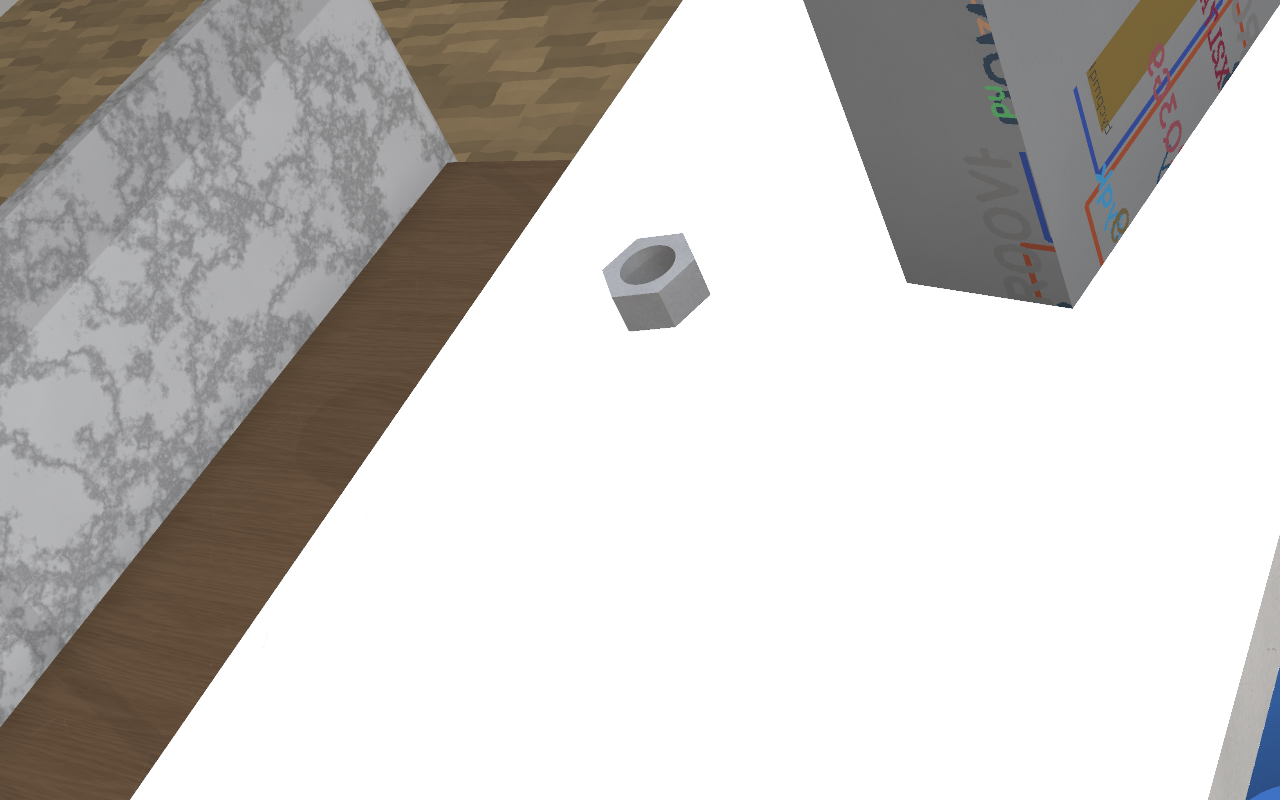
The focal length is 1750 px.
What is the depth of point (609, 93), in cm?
350.5
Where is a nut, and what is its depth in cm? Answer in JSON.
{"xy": [656, 282], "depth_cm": 36.8}
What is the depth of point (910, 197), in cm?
33.2
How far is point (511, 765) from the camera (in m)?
0.299
